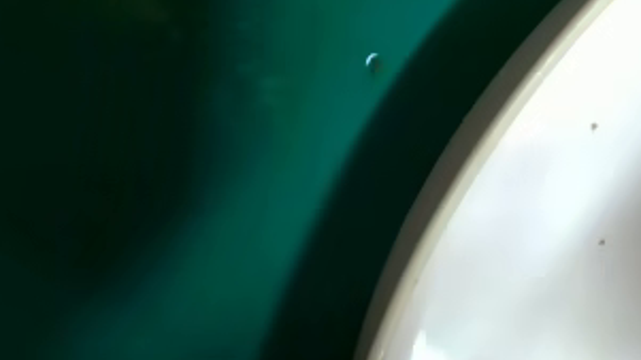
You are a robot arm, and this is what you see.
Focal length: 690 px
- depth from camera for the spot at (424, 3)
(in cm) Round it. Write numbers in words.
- Eight centimetres.
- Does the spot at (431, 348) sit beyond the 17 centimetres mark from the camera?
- No.
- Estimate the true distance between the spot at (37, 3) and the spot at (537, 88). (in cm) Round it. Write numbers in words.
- Six centimetres.
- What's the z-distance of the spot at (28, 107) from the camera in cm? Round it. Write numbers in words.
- Eight centimetres.
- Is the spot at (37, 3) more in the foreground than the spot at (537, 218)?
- Yes.
